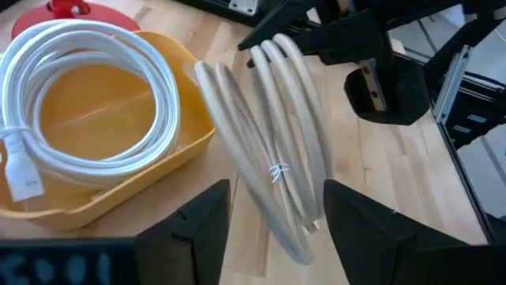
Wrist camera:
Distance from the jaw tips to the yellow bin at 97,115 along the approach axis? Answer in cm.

20.2 cm

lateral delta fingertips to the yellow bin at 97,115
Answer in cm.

Left by 20.1 cm

